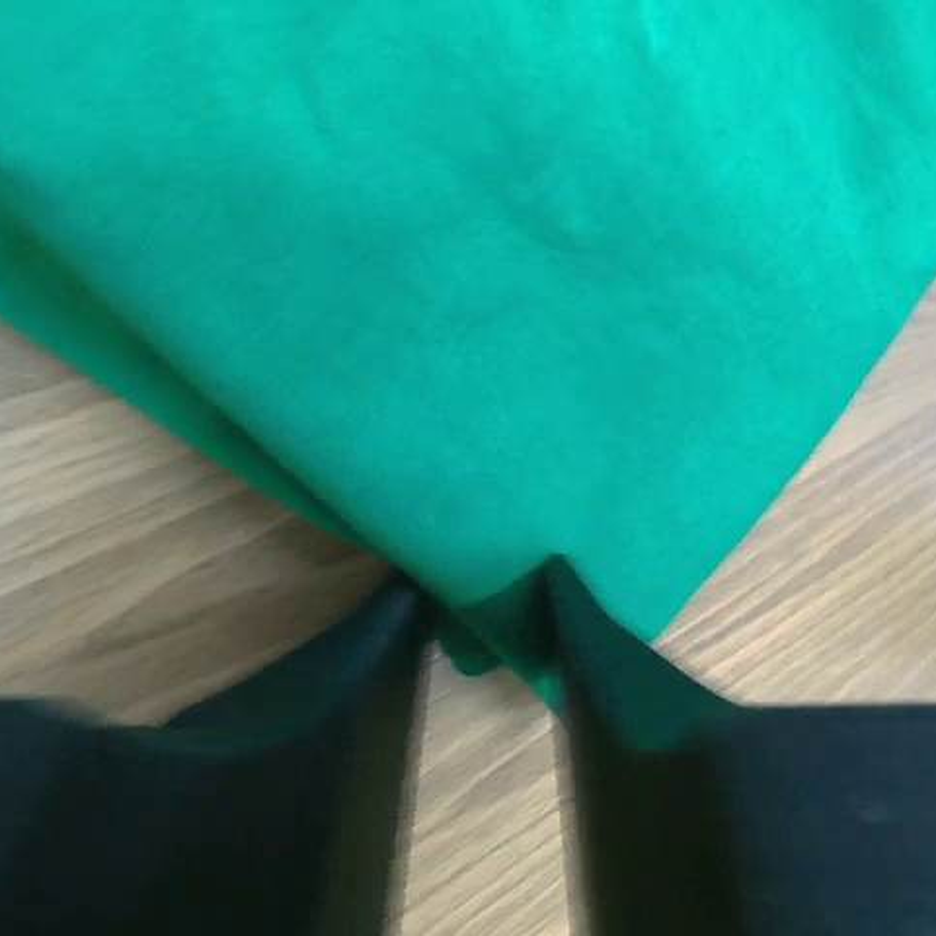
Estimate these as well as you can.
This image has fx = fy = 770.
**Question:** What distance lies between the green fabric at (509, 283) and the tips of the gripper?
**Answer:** It's 5.5 cm.

